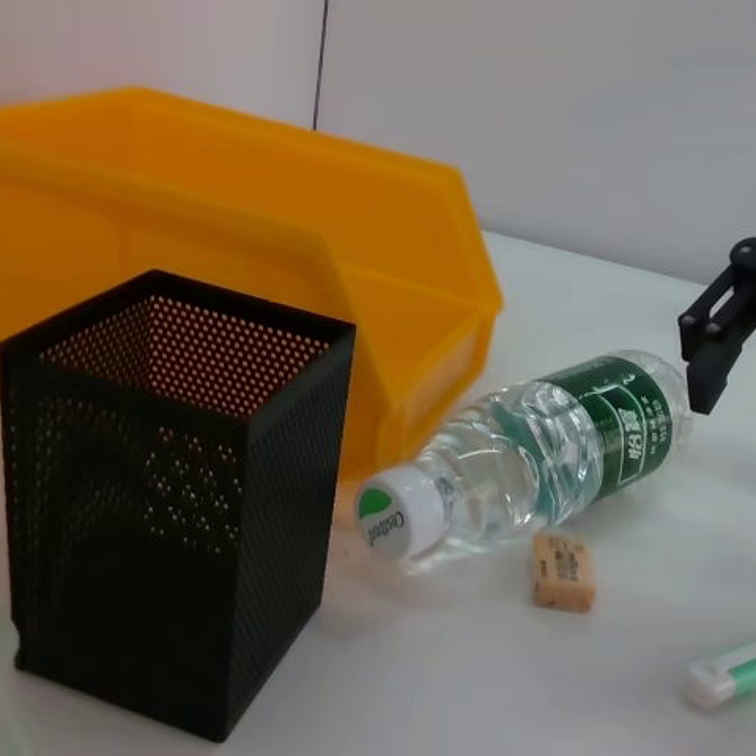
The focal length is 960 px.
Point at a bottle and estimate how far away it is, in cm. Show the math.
Location: (533, 455)
Edges: (497, 390), (546, 527)
Span in the image = √((546 - 497)² + (527 - 390)²) = 145 px
True span ≈ 5.9 cm
Distance from the camera = focal length · true span / span in the image = 960 · 5.9 / 145 = 39.1 cm
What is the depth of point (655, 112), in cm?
74.1
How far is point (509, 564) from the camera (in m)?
0.381
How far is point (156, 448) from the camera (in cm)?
24.4
